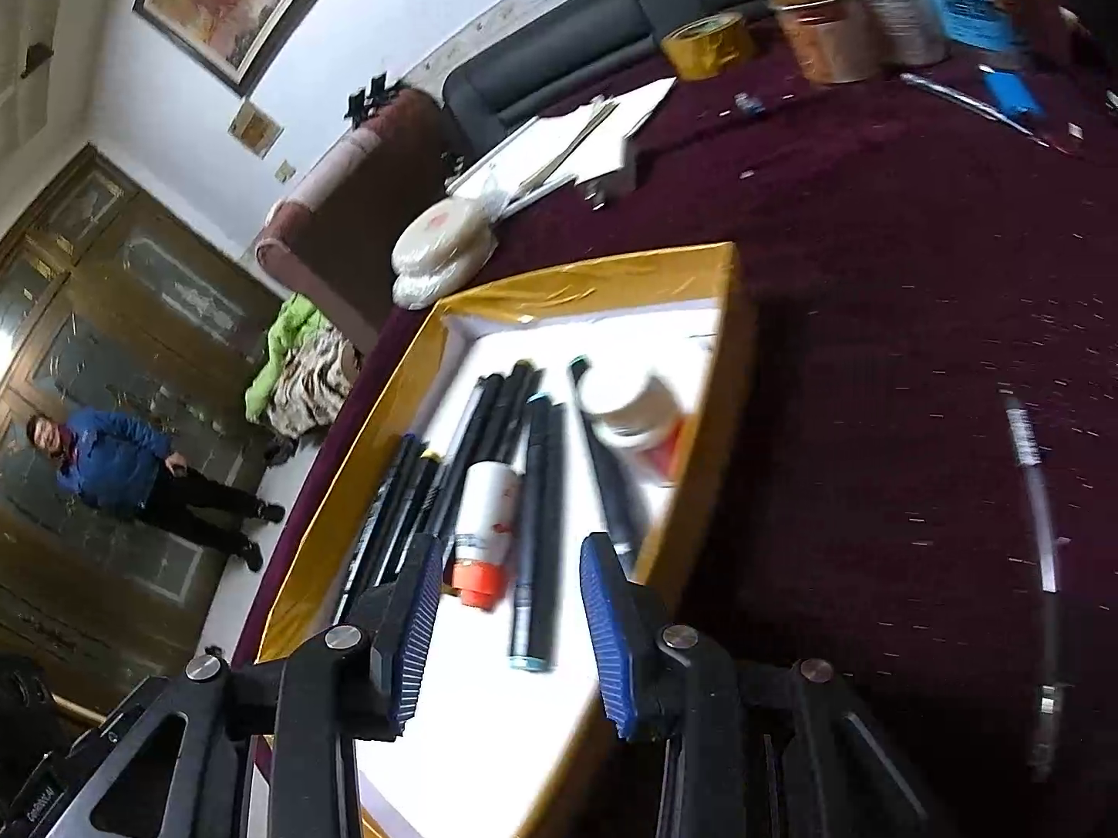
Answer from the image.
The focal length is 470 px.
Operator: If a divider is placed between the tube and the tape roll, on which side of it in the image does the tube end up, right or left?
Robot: left
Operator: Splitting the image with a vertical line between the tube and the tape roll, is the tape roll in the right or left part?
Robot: right
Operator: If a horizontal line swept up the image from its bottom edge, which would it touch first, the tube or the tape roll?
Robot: the tube
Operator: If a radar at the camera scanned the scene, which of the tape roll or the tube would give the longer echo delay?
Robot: the tape roll
